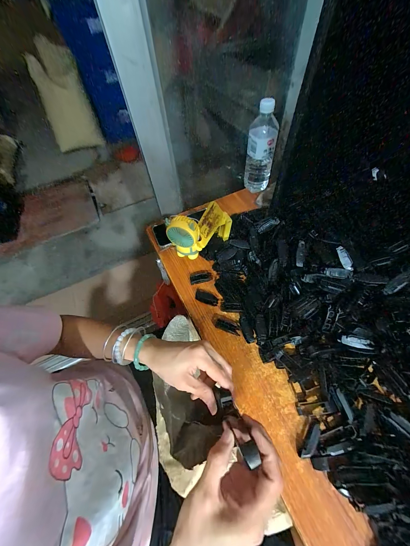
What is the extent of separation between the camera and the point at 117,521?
0.752ft

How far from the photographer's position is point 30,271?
4.275ft

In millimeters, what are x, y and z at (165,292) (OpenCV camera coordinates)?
(-200, 100, 1060)

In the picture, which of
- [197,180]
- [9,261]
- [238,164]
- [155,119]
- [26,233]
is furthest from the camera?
[26,233]

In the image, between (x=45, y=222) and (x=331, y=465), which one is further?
(x=45, y=222)

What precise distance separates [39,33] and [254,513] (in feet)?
8.236

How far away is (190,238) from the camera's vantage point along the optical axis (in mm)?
424

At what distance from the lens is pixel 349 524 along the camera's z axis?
0.832 feet

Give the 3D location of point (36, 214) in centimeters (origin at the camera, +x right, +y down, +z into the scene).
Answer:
(-128.6, -44.6, 158.2)

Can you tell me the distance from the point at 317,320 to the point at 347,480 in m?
0.201

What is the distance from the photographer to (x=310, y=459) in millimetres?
284

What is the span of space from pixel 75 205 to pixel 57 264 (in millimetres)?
515

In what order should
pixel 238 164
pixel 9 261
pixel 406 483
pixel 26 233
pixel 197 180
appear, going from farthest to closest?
pixel 26 233, pixel 9 261, pixel 197 180, pixel 238 164, pixel 406 483

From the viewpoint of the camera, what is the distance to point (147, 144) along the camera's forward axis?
751mm

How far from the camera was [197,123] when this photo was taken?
569 millimetres

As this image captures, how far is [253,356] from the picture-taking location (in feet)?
1.203

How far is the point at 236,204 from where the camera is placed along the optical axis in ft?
1.987

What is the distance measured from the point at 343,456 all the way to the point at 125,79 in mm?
806

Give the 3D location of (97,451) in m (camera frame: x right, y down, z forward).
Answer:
(-0.128, 0.212, 0.246)

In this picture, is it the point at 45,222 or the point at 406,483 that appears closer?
the point at 406,483

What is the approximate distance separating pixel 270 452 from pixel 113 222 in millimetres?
1624

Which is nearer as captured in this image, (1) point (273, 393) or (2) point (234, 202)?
(1) point (273, 393)

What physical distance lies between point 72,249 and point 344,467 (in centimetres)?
164.9
